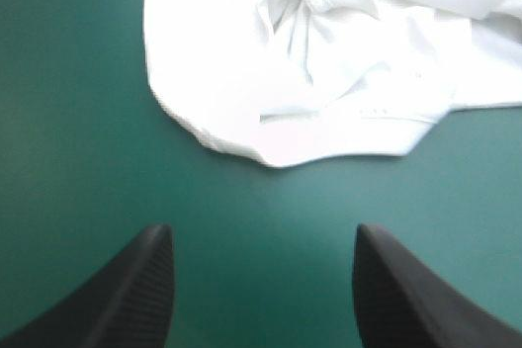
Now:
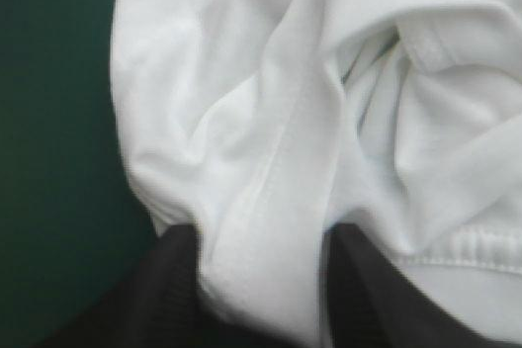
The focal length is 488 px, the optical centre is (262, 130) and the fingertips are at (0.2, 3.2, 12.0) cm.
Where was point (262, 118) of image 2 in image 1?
[230, 46]
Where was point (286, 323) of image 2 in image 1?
[246, 151]
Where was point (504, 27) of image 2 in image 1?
out of view
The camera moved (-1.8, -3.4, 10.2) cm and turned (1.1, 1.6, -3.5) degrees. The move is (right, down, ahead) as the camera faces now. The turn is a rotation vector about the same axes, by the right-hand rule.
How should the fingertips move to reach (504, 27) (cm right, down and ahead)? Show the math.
Same point in image 1: out of view, so can't triangulate
Depth ≈ 11.4 cm
Right of the camera = (x − centre x) × depth / focal length = (504 − 262) × 11.4 / 488 = 5.7 cm
Down from the camera = (y − centre y) × depth / focal length = (27 − 130) × 11.4 / 488 = -2.4 cm
From the fingertips = (right, down, depth) − fingertips = (5.7, -2.4, 11.4) − (0.2, 3.2, 12.0) = (5.5, -5.6, -0.6) cm
Is that point where the fingertips would close? no
